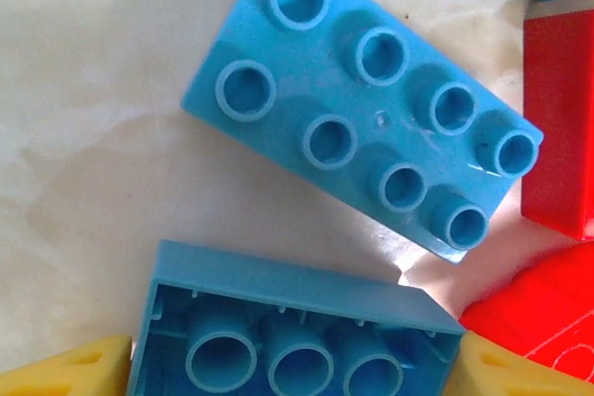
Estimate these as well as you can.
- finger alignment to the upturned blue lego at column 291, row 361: 1 millimeter right, then 6 millimeters up
